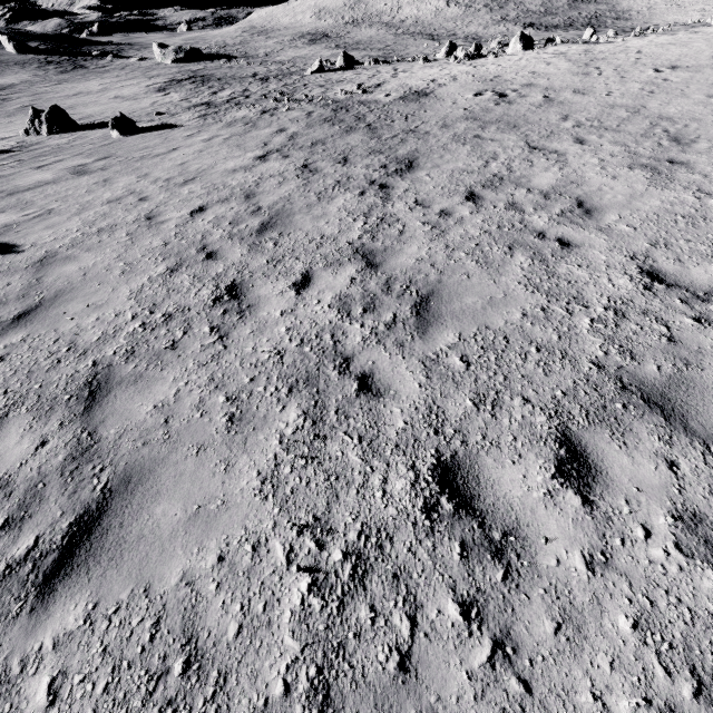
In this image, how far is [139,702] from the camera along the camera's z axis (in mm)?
2205

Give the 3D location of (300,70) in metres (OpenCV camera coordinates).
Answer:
(-5.76, -29.23, 36.47)

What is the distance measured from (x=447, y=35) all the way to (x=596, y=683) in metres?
80.1

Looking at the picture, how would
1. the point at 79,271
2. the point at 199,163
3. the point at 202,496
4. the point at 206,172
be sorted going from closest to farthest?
the point at 202,496 < the point at 79,271 < the point at 206,172 < the point at 199,163

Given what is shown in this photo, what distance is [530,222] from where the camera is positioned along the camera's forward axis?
6.16 meters

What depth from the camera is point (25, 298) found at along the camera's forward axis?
5.65m

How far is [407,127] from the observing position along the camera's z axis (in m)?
11.6

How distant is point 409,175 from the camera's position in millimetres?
8320

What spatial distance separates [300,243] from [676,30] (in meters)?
25.3

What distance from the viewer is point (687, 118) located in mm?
8758

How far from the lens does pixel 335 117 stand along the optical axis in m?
14.0

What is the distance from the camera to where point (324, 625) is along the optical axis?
2406 millimetres

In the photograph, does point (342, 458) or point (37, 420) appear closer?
point (342, 458)

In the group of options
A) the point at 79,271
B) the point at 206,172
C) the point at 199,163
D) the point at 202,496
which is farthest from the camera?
the point at 199,163

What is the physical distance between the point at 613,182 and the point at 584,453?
6.40 metres

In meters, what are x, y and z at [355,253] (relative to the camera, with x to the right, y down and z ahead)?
(-0.01, -1.70, 5.89)

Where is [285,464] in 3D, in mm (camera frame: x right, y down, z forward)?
(-652, 990, 3283)

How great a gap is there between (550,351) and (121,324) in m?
5.53

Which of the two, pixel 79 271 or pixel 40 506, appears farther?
pixel 79 271

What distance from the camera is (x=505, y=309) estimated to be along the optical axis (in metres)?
4.55

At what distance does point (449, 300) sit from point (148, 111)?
25918 millimetres

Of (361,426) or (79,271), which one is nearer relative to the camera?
(361,426)

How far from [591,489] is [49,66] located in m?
83.0
